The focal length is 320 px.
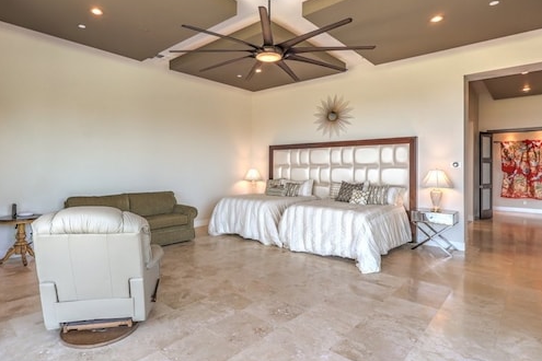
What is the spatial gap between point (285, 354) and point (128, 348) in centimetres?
109

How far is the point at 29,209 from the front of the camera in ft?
13.9

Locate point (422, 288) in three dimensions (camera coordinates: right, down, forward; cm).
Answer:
(157, 113, 358)

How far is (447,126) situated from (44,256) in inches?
221

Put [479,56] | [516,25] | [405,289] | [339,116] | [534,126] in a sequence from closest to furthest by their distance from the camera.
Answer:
[405,289] < [516,25] < [479,56] < [339,116] < [534,126]

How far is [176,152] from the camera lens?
6.20 meters

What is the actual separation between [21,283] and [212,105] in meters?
4.77

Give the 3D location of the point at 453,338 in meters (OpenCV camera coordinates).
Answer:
(1.34, 1.17, 2.56)

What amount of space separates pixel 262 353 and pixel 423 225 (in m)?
4.32

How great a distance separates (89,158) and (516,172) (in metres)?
10.9

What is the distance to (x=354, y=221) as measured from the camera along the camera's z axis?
174 inches

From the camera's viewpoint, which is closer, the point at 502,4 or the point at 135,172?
the point at 502,4

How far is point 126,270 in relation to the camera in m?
2.27

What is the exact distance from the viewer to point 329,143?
21.6 ft

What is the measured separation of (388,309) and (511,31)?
13.3 ft

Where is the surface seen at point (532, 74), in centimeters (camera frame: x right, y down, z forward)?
(506, -207, 663)

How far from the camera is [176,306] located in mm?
2885

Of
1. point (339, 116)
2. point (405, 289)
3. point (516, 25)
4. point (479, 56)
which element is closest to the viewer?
point (405, 289)

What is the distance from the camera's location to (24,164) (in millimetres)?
4191

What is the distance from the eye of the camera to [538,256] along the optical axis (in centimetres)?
497

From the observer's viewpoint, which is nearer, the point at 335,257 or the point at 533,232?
the point at 335,257

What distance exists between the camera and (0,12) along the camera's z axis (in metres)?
3.43

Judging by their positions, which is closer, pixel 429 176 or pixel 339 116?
pixel 429 176
